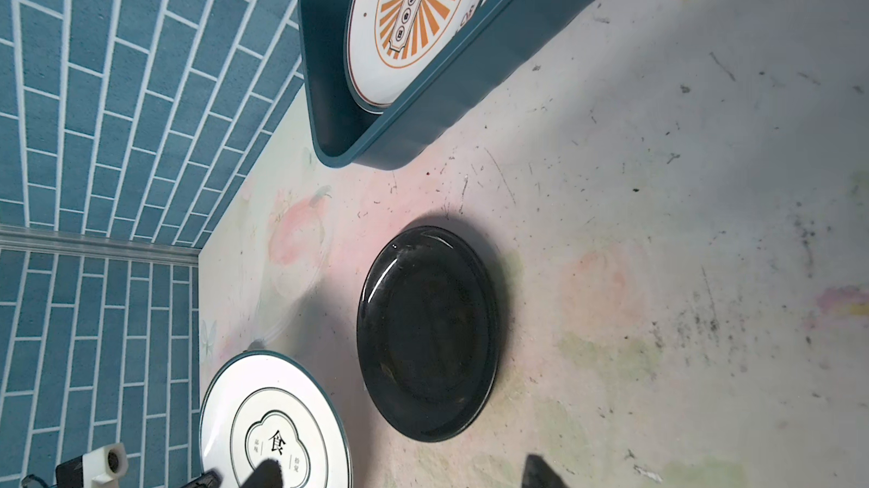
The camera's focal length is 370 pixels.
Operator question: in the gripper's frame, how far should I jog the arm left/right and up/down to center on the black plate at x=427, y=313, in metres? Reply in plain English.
To line the gripper up with the black plate at x=427, y=313 in its own frame, it should move 0.030 m right and 0.076 m down.
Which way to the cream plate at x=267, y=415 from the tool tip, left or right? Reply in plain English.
The lateral correction needed for the cream plate at x=267, y=415 is to the left.
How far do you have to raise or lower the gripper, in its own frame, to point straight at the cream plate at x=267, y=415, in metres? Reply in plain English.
The gripper's vertical error to the cream plate at x=267, y=415, expressed in its own frame, is 0.189 m down.
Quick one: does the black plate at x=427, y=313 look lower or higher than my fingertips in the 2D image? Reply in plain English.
The black plate at x=427, y=313 is higher in the 2D image.
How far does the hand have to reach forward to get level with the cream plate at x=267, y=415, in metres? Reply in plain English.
Depth-wise, along the approach, the cream plate at x=267, y=415 lies in front of the fingers by 0.191 m.
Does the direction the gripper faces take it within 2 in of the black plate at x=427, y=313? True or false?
False
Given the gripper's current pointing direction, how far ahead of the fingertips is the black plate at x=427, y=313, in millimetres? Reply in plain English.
Measured along the approach axis, the fingertips are short of the black plate at x=427, y=313 by 184 mm.
